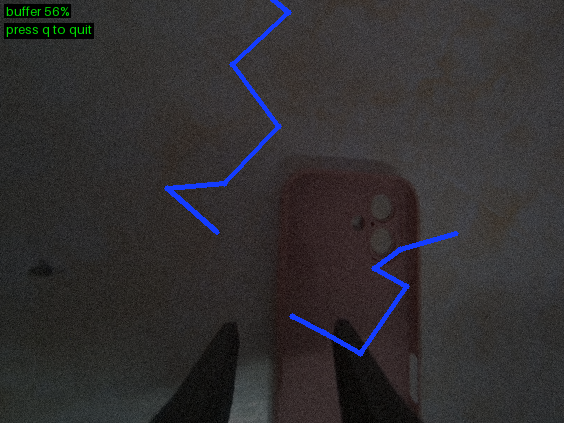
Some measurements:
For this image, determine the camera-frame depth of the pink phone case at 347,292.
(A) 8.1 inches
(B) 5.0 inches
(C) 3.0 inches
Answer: (B)
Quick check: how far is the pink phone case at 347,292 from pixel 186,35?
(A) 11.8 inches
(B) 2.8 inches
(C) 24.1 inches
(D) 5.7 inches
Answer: (D)
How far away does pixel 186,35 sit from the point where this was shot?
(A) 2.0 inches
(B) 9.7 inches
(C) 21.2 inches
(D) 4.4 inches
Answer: (D)
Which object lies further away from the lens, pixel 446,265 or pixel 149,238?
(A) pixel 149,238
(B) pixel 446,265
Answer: (B)
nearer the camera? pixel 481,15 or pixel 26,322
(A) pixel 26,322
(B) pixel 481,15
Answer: (A)
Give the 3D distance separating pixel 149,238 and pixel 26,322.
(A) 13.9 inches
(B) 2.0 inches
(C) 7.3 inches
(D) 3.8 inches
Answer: (B)
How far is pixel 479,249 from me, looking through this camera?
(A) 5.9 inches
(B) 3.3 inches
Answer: (A)
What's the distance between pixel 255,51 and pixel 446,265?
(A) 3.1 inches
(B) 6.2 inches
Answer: (B)
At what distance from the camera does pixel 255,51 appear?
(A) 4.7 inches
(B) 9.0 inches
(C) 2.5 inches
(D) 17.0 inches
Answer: (A)
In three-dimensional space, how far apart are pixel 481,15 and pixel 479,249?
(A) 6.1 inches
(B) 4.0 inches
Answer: (A)
